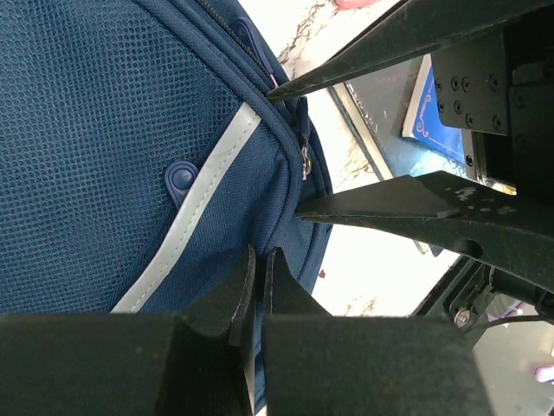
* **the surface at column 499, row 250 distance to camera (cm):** 11.3
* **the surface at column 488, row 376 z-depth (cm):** 51.6
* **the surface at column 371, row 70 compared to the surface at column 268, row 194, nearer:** surface at column 371, row 70
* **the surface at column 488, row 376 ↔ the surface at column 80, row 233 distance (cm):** 60.8
